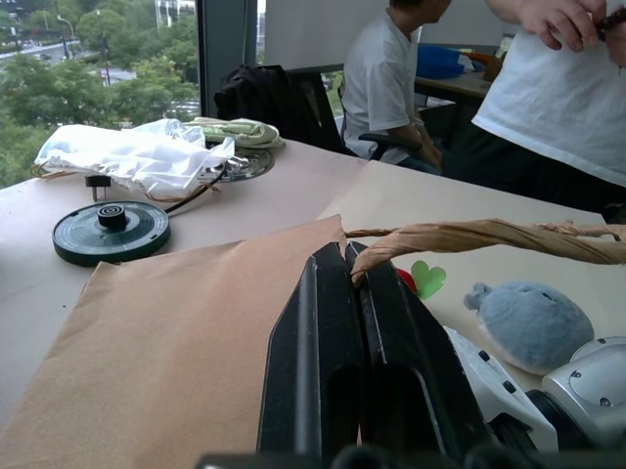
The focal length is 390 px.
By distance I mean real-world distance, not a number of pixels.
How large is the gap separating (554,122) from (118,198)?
779 millimetres

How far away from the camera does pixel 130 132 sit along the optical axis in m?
0.598

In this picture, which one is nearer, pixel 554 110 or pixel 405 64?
pixel 554 110

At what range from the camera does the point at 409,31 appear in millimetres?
1228

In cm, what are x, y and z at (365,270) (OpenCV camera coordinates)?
(1.0, 0.7, 7.3)

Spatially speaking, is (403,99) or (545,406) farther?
(403,99)

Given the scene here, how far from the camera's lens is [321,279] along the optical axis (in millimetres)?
70

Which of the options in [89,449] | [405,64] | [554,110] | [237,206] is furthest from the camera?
[405,64]

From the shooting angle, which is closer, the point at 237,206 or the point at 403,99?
the point at 237,206

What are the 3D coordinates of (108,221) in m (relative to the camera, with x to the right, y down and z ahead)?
(-0.219, -0.015, 0.407)

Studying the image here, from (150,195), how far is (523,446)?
46.1 cm

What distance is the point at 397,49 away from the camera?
46.42 inches

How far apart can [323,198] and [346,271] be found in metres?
0.507

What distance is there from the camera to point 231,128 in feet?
2.281

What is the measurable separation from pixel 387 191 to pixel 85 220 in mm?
431

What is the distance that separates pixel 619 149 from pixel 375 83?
684 millimetres

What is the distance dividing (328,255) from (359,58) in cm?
130.3

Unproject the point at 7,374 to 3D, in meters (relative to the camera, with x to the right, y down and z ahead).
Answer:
(-0.219, 0.100, 0.271)

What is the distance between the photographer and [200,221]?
48.1cm

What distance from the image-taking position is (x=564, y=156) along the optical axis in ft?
2.448

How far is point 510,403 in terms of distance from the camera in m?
0.183

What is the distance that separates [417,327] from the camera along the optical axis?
0.206ft

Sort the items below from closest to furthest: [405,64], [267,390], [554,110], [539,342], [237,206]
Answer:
[267,390]
[539,342]
[237,206]
[554,110]
[405,64]
